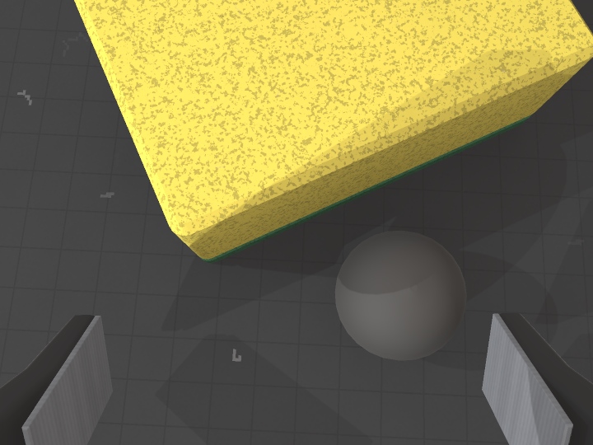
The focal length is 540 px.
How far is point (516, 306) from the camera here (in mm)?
144

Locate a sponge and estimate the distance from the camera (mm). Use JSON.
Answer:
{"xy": [317, 97], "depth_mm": 113}

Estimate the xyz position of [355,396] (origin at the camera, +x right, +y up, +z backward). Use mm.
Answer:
(15, -45, -138)

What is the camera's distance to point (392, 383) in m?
0.139

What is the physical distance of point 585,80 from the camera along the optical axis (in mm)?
159

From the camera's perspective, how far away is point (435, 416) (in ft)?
0.451

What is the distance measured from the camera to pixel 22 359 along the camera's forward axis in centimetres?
13.9

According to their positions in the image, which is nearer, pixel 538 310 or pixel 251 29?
pixel 251 29

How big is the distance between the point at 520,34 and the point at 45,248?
12.9cm

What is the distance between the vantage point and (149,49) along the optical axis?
0.378 ft

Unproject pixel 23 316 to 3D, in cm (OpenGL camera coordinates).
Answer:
(-7.2, -2.5, -14.2)

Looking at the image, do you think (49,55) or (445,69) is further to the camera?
(49,55)

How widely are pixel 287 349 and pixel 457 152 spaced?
2.83 inches

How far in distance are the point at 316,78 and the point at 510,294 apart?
79mm

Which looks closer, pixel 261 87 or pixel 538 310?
pixel 261 87

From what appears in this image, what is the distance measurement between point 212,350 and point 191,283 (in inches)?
0.73

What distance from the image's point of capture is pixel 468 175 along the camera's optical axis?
5.97 inches

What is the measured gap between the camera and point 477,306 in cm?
14.4
